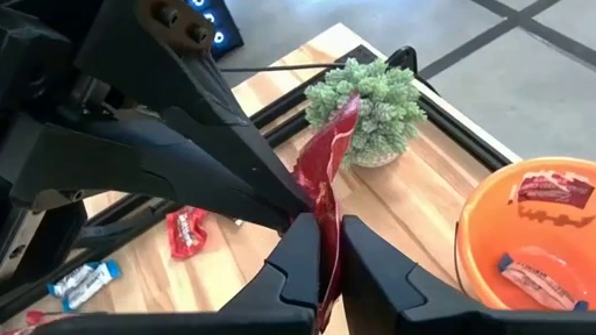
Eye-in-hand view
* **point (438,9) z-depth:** 1.962 m
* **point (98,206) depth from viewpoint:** 0.661 m
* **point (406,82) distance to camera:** 0.480 m
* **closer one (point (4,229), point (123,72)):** point (123,72)
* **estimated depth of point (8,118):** 0.106 m
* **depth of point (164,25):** 0.109 m
